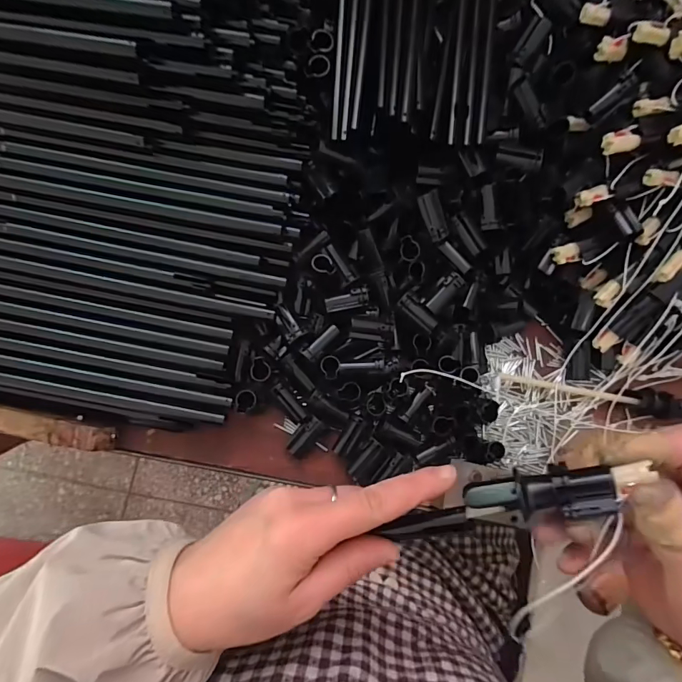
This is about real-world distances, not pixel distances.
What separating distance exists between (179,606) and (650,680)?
0.238 metres

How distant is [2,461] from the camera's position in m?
1.057

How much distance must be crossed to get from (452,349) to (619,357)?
152 millimetres

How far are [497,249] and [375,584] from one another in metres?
0.299

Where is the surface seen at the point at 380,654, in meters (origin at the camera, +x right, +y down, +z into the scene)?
(0.025, 0.195, 0.241)

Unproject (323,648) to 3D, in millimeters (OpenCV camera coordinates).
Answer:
(-9, 183, 234)

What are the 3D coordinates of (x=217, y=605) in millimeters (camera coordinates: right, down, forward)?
(-56, 123, 188)

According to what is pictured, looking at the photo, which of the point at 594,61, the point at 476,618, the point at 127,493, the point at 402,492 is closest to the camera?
the point at 402,492

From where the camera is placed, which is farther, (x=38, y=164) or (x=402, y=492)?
(x=38, y=164)

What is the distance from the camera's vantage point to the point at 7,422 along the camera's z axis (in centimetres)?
31.3

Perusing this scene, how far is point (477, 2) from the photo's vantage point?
0.325 m

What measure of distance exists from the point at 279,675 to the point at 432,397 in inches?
8.47

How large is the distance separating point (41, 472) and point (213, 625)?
43.34 inches

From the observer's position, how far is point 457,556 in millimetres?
398

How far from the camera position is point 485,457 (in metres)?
0.306

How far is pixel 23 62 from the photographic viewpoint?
11.82 inches

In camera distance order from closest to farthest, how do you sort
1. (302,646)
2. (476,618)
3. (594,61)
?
(302,646), (594,61), (476,618)

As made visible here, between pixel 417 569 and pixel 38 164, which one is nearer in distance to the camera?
pixel 38 164

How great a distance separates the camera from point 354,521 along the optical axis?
190 mm

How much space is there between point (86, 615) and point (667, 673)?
279 millimetres

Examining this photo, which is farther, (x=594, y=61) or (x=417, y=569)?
(x=417, y=569)

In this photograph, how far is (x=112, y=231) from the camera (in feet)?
1.121

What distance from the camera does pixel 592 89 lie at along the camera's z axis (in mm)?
323
